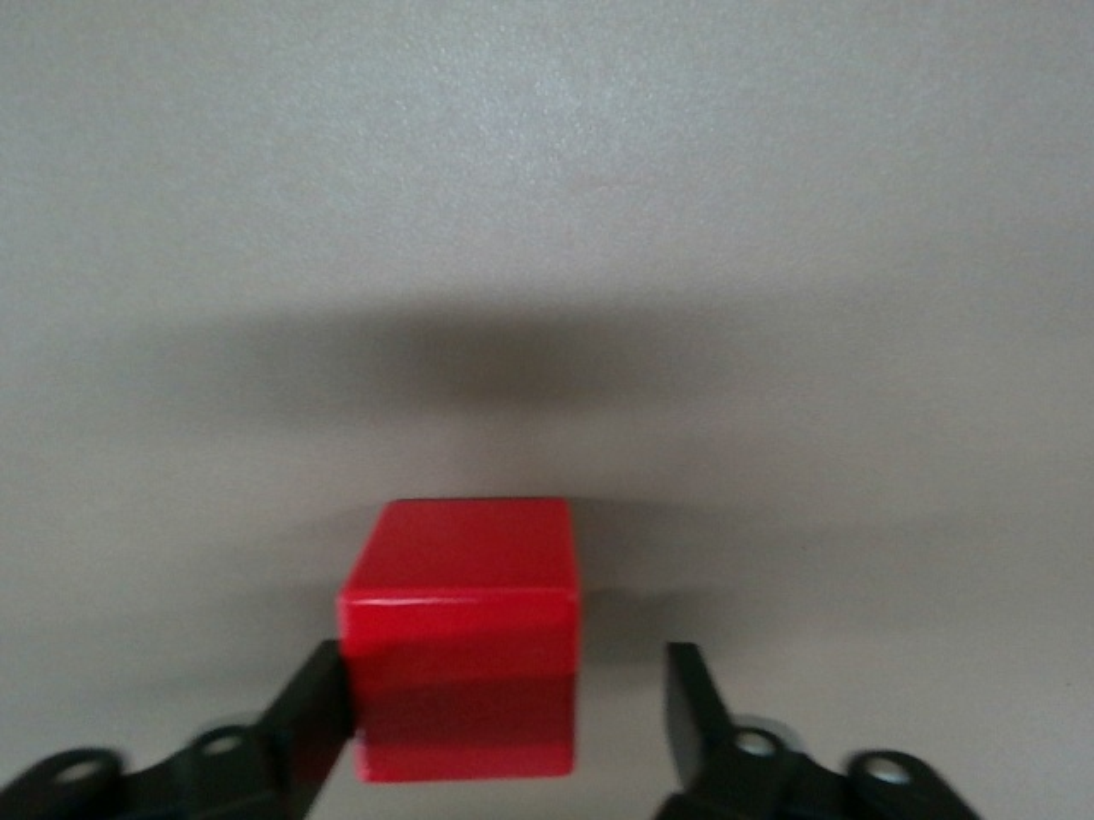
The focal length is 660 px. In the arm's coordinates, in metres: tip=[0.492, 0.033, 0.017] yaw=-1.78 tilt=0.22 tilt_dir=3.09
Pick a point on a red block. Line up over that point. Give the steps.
Red block: pixel (462, 643)
Where the gripper would land: (510, 667)
Error right in the image: about -0.008 m
Error up in the image: about 0.024 m
Image right, in the arm's axes = (cos(yaw), sin(yaw)) = (cos(-1.78), sin(-1.78)) = (-0.208, -0.978)
Image up, in the arm's axes = (-sin(yaw), cos(yaw)) = (0.978, -0.208)
Move = error right * image right + error up * image up = -0.008 * (-0.208, -0.978) + 0.024 * (0.978, -0.208) = (0.025, 0.003) m
Goal = tip + move = (0.492, 0.033) + (0.025, 0.003) = (0.517, 0.036) m
Distance to move = sqrt(0.025^2 + 0.003^2) = 0.025 m
Lined up already (within 0.02 m)? 0.025 >= 0.02, so no
